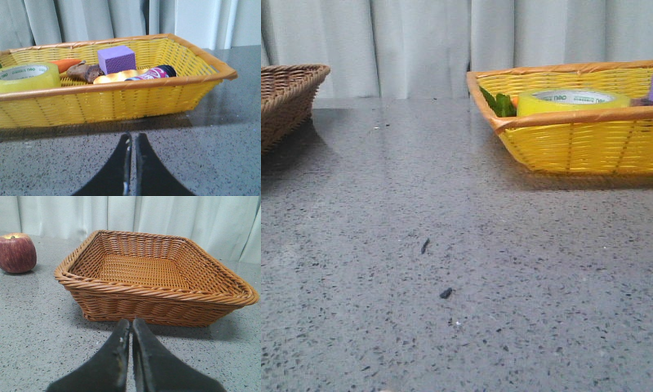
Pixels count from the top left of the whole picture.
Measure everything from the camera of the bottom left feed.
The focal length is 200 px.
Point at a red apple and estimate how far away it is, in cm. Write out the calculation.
Pixel: (17, 253)
Edges: (18, 232), (18, 273)
Size in pixels = 273 - 232 = 41 px
Actual size ~ 7.4 cm
Distance = focal length * actual size / size in pixels = 200 * 7.4 / 41 = 36.1 cm
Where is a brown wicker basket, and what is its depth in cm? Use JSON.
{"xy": [155, 296], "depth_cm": 21.4}
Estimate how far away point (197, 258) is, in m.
0.404
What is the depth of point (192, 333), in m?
0.264
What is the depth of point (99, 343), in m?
0.229
